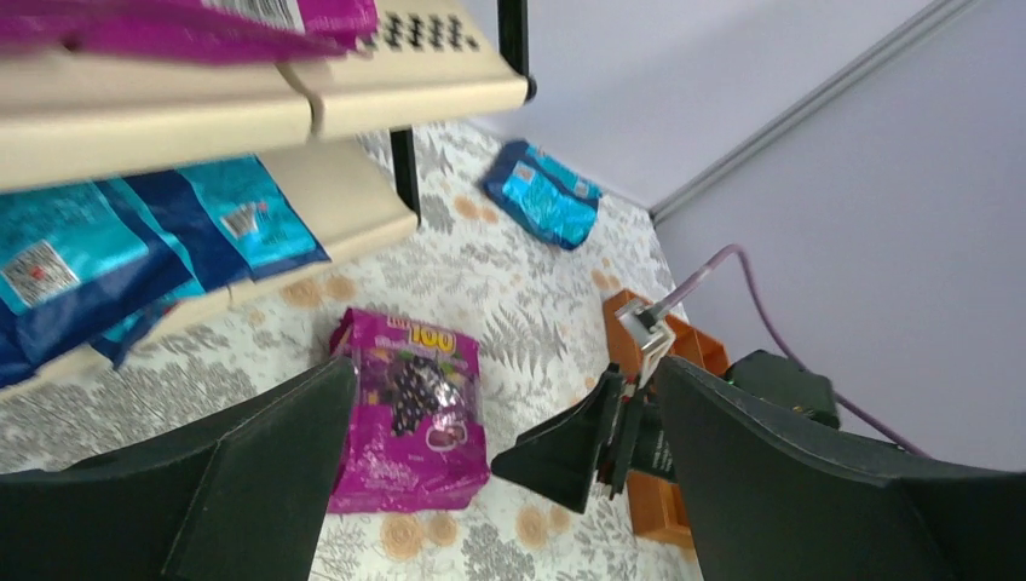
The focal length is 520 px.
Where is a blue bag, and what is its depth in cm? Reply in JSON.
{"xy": [543, 194], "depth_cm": 78.5}
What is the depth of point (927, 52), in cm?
83.0
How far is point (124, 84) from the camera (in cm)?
22.0
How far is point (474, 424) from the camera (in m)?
0.467
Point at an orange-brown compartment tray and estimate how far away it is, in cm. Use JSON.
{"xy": [661, 525], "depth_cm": 59.2}
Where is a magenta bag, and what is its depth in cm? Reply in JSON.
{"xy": [415, 462], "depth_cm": 40.8}
